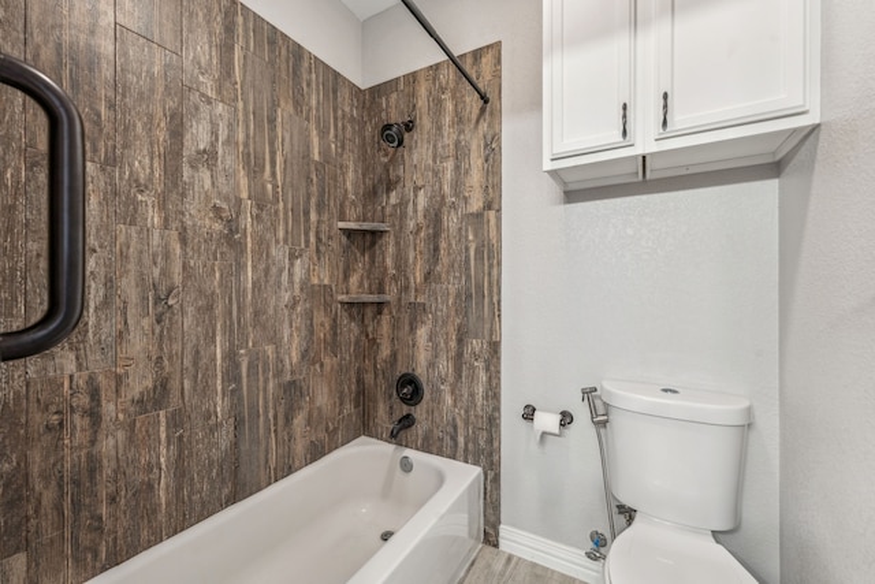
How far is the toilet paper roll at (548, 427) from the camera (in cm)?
163.4
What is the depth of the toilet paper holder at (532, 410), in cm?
164.5
